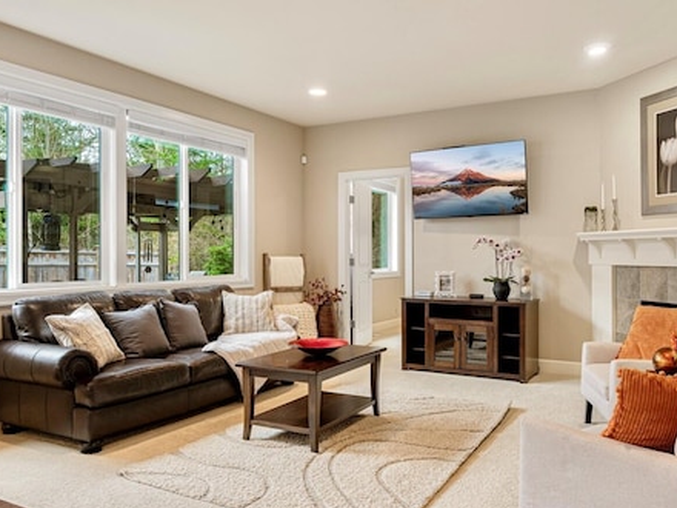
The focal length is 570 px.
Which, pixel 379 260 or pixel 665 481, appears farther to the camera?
pixel 379 260

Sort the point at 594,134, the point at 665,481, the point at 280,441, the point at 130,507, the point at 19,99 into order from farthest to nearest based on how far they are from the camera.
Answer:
the point at 594,134 → the point at 19,99 → the point at 280,441 → the point at 130,507 → the point at 665,481

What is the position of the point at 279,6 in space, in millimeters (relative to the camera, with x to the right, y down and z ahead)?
(-372, -1571, 3639)

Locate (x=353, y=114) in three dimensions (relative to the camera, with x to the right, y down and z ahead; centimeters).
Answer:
(17, -157, 640)

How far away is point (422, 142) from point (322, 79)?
159cm

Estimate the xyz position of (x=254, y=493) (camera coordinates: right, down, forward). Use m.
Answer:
(-0.40, 1.16, 2.77)

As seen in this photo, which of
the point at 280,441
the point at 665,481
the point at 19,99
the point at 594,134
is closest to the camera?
the point at 665,481

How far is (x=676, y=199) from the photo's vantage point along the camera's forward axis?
4391 mm

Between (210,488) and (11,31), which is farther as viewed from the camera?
(11,31)

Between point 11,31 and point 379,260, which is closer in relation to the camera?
point 11,31

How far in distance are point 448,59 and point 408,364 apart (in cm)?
298

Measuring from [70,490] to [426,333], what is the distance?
3.58 metres

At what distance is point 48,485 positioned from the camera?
9.73 feet

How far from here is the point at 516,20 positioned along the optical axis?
3774 mm

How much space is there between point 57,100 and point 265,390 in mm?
2784

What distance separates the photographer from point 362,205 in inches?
278

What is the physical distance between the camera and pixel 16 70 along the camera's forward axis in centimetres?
409

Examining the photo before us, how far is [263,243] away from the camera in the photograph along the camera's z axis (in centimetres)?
639

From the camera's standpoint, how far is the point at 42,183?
14.4 ft

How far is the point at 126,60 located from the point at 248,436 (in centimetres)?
317

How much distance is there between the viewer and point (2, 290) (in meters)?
4.08

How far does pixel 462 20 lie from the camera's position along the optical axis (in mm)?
3792

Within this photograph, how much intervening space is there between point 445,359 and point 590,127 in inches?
105
